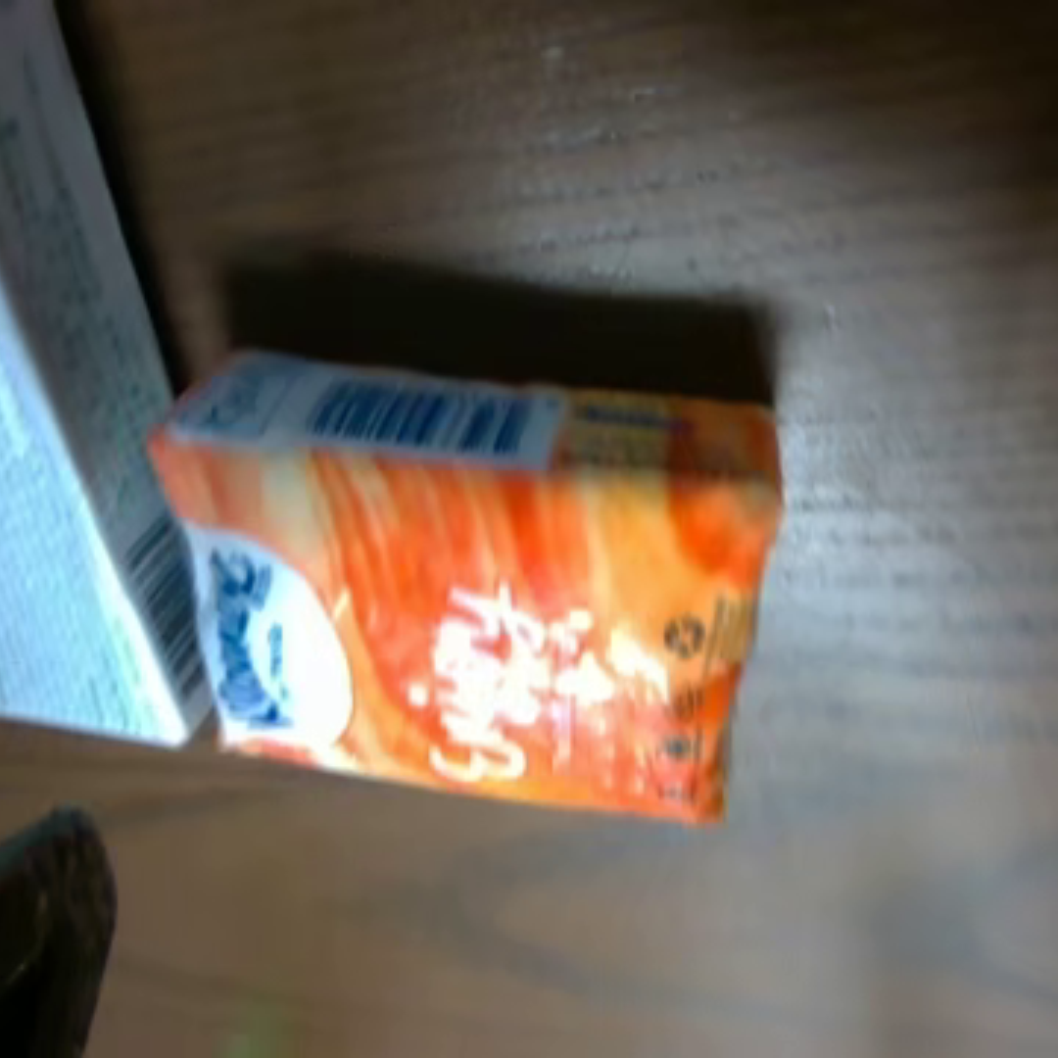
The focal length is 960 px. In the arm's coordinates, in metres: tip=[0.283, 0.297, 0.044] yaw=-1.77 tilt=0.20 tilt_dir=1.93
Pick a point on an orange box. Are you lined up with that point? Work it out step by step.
Orange box: at (480, 548)
Where the gripper would land: (611, 716)
Error right in the image ≈ -0.016 m
Error up in the image ≈ 0.021 m
Image right, in the arm's axes = (cos(yaw), sin(yaw)) = (cos(-1.77), sin(-1.77)) = (-0.198, -0.980)
Image up, in the arm's axes = (-sin(yaw), cos(yaw)) = (0.980, -0.198)
Move = error right * image right + error up * image up = -0.016 * (-0.198, -0.980) + 0.021 * (0.980, -0.198) = (0.024, 0.012) m
New position = tip + move = (0.283, 0.297) + (0.024, 0.012) = (0.307, 0.309) m
Length of the move = sqrt(0.024^2 + 0.012^2) = 0.027 m
Lined up (within 0.02 m)? 0.027 >= 0.02, so no
